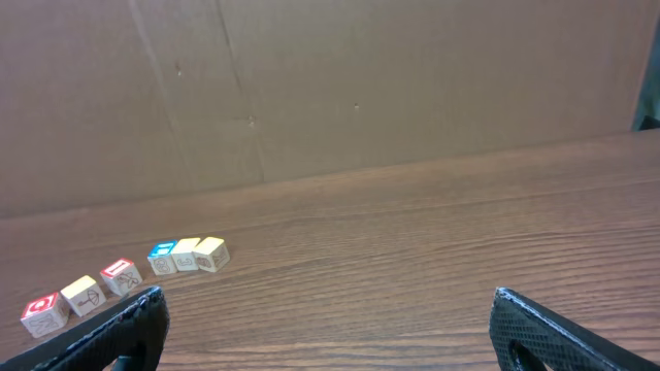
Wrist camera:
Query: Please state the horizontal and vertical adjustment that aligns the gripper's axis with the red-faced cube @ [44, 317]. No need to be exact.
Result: It's 12 in to the left and 9 in down in the gripper's frame.
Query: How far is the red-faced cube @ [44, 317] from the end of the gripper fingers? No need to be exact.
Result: About 17 in from the red-faced cube @ [44, 317].
